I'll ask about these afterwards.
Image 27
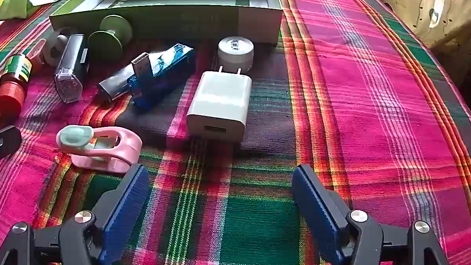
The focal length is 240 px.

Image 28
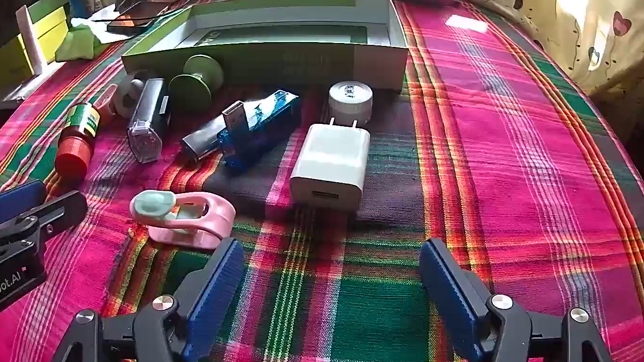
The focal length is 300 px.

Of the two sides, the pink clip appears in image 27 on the left.
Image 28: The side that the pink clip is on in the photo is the left.
